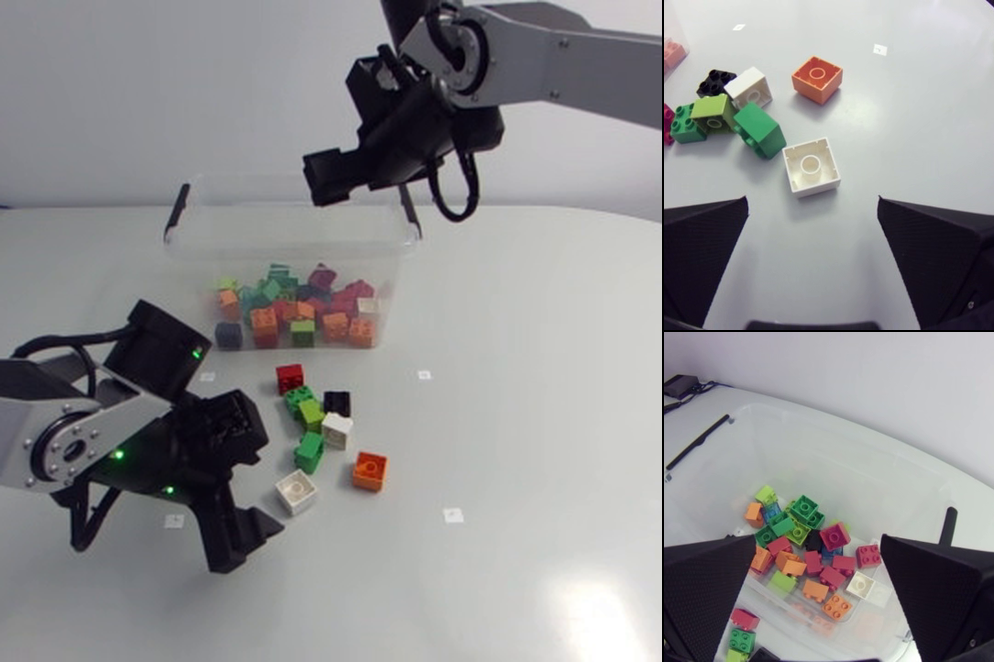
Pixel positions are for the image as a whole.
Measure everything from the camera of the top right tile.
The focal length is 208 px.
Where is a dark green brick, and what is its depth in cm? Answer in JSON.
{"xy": [759, 130], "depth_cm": 13.6}
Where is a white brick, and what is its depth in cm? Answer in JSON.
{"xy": [809, 167], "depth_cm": 14.3}
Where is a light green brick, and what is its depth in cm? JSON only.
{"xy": [701, 119], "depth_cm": 15.8}
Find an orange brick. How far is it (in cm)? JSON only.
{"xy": [816, 78], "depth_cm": 16.4}
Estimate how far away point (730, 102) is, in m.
0.159
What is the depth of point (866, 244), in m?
0.131
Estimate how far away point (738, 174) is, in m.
0.158
